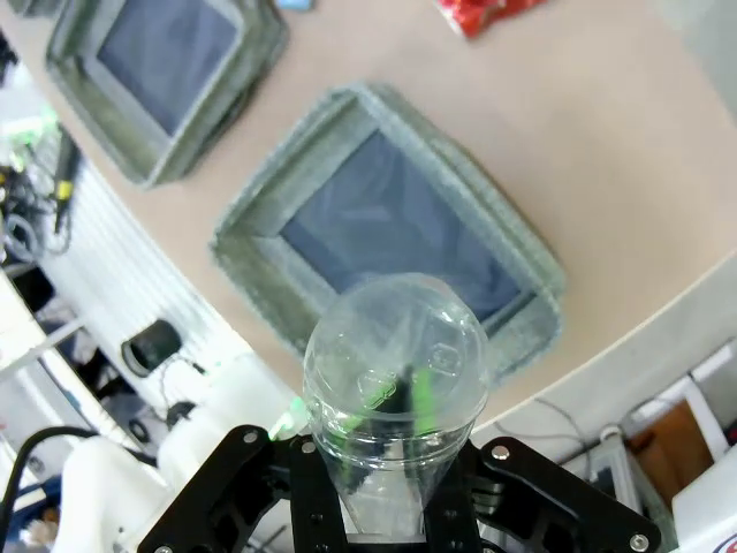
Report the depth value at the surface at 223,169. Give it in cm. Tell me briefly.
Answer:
The z-distance from the camera to the surface at 223,169 is 44.4 cm.
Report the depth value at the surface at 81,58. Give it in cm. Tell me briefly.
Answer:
The z-distance from the camera to the surface at 81,58 is 41.3 cm.
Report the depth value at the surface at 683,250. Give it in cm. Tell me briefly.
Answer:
The z-distance from the camera to the surface at 683,250 is 33.1 cm.
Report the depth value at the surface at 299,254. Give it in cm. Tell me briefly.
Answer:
The z-distance from the camera to the surface at 299,254 is 44.4 cm.
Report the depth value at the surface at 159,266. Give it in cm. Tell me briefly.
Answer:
The z-distance from the camera to the surface at 159,266 is 71.4 cm.
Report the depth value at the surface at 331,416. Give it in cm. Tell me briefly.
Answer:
The z-distance from the camera to the surface at 331,416 is 9.9 cm.
